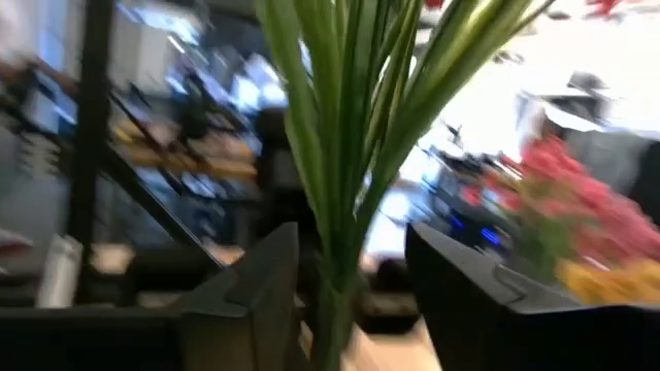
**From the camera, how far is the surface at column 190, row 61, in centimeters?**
The surface at column 190, row 61 sits about 309.2 centimeters away.

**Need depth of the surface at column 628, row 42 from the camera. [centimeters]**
Approximately 320.3 centimeters.

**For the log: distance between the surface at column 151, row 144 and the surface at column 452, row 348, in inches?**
Looks like 66.0 inches.

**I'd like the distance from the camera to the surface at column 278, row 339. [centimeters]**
The depth is 7.8 centimeters.

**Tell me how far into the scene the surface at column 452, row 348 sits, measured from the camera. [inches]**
Looks like 3.1 inches.

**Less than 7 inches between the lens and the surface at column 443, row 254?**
Yes

